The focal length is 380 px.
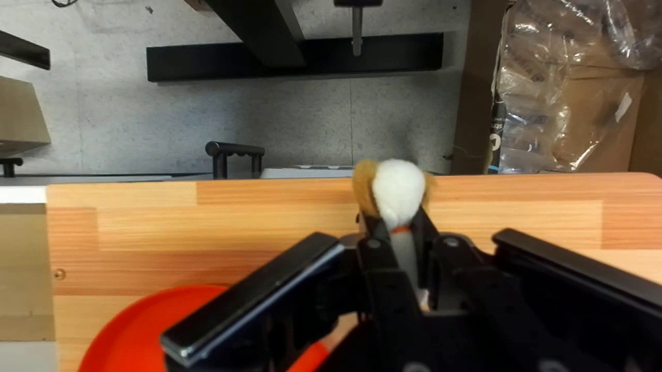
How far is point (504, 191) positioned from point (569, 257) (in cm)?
11.2

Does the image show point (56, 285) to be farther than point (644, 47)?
No

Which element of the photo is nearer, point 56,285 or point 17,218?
point 56,285

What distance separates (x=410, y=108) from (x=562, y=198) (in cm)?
58.7

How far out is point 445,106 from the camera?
77.9 centimetres

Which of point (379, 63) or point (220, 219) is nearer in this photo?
point (220, 219)

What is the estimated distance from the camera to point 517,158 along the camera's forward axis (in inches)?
27.09

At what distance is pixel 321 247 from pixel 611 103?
2.724 ft

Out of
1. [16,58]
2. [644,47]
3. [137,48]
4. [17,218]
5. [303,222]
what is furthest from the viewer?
[137,48]

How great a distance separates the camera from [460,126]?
74.2 centimetres

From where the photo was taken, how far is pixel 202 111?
2.696ft

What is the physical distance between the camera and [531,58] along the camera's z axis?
0.737 meters

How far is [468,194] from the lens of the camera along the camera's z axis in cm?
22.8

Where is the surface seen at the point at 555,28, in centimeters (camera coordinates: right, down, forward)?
(43.0, -30.4, 72.8)

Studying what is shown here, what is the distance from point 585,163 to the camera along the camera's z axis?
2.424 feet

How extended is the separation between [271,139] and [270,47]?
0.235 m

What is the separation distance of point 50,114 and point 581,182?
100.9cm

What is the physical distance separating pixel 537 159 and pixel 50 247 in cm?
72.6

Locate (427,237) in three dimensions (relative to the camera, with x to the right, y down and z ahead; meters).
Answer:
(0.035, 0.018, 0.137)

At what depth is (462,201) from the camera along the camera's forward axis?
0.751 feet

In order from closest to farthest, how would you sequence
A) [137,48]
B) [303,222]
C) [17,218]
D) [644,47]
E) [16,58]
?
[303,222] < [16,58] < [17,218] < [644,47] < [137,48]

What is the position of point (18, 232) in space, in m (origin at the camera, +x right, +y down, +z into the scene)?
(-0.282, 0.041, 0.343)

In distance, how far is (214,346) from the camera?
0.083m
